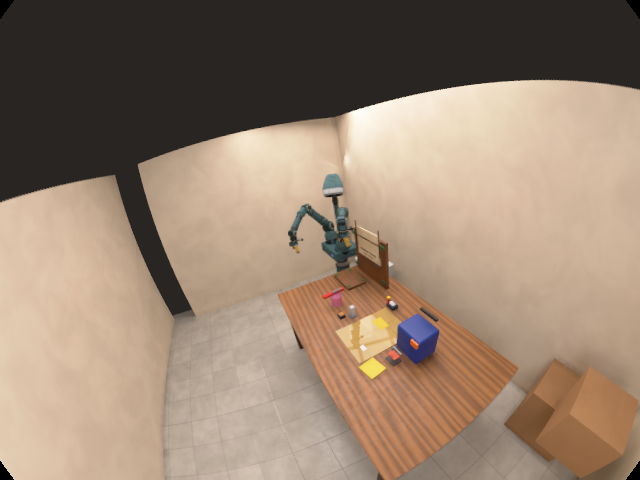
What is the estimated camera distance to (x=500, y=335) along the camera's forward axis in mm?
1512

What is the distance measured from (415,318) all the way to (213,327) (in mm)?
2750

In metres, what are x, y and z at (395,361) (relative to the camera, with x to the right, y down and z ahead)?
(0.479, 0.771, 1.298)

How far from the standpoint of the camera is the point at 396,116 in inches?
79.13

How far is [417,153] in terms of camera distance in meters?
1.954

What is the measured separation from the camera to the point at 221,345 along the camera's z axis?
2.595 meters

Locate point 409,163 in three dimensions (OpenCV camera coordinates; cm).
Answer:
(87.8, -75.0, 210.1)

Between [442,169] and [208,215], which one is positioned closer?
[442,169]

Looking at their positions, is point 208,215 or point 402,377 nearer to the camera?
point 402,377

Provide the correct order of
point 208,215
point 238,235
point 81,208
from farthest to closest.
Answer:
point 238,235 → point 208,215 → point 81,208

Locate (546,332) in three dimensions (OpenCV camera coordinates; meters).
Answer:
(1.691, 0.691, 1.062)

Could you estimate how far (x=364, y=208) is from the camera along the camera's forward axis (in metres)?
3.188

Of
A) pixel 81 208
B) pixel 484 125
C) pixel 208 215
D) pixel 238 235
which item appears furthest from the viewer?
pixel 238 235

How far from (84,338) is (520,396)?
12.092 feet

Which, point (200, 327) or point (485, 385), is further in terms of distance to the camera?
point (200, 327)

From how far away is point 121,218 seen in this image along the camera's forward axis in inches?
89.20

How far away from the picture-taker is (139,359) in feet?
5.633

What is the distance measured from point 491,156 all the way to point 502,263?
0.809m

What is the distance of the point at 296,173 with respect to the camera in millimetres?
3159

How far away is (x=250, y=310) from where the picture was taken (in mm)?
3215

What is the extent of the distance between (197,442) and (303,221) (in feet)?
10.154

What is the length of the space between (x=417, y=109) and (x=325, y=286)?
6.136ft

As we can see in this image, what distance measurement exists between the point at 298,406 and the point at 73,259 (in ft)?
7.820
